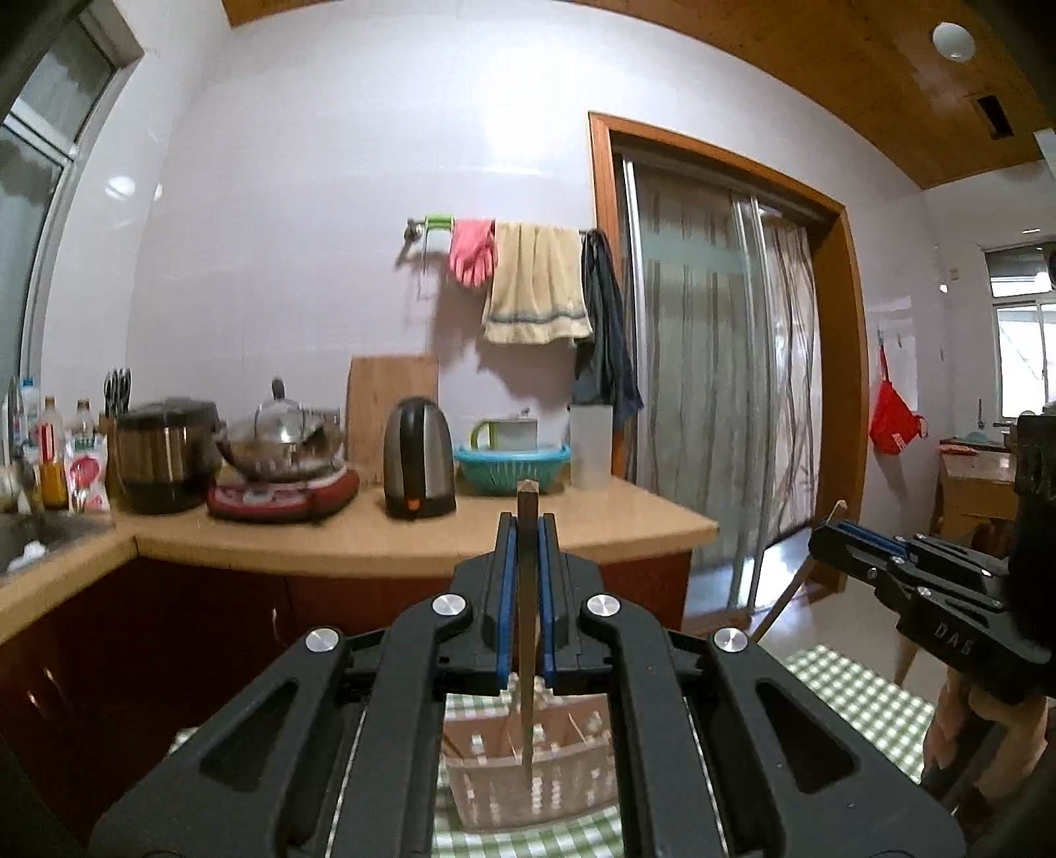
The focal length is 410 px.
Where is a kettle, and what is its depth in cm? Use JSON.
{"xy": [419, 459], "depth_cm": 73.7}
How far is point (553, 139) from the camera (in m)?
1.163
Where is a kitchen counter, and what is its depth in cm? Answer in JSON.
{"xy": [408, 540], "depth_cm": 64.2}
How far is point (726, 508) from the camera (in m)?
1.667
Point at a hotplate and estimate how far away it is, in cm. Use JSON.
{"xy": [282, 499], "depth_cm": 66.4}
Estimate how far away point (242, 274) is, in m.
0.992
